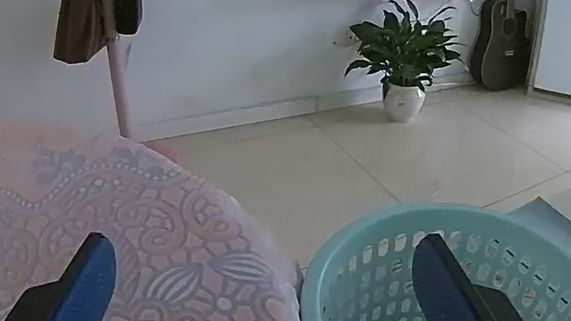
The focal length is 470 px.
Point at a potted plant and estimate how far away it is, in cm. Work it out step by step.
Position in the image: (406, 47)
Endpoints: (366, 22), (433, 72)
Span in the image = sqrt((433 - 366)**2 + (72 - 22)**2) = 84 px
Physical span ~ 36.0 cm
Depth = focal length * physical span / span in the image = 470 * 36.0 / 84 = 201.4 cm
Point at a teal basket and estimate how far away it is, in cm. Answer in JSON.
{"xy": [355, 302], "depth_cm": 44.2}
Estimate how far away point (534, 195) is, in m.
1.53
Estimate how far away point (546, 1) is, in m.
2.13
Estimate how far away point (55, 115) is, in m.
1.71
